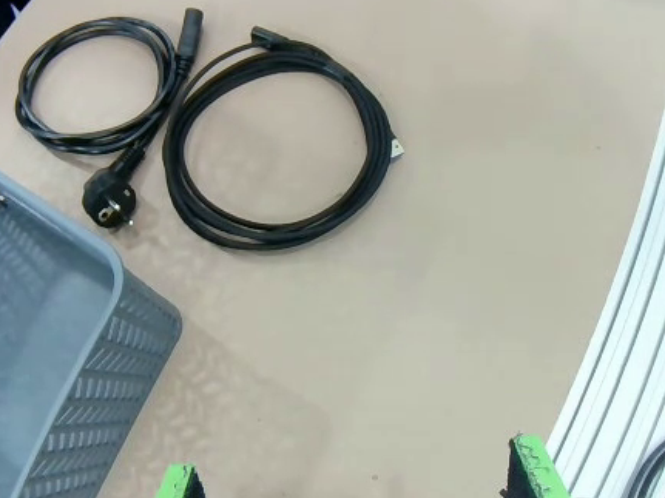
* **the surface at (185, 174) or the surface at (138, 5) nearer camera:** the surface at (185, 174)
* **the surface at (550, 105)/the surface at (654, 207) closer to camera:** the surface at (550, 105)
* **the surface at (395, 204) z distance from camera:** 16 inches
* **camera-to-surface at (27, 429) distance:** 14 inches
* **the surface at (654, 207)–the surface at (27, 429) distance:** 25 inches
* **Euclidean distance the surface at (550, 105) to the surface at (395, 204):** 6 inches
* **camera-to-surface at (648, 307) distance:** 20 inches
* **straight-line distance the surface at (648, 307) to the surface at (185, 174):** 18 inches
